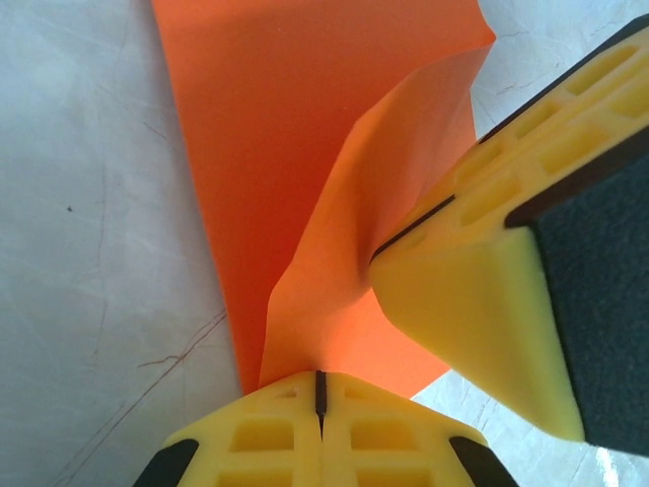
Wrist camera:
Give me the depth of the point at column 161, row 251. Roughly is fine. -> Close to 7 centimetres.
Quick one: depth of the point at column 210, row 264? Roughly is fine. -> Close to 8 centimetres.
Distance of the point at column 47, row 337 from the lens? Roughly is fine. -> Around 6 centimetres.
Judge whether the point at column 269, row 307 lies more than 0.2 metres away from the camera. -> no
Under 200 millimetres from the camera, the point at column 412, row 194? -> yes
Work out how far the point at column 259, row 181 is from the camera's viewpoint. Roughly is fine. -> 8 centimetres or so.
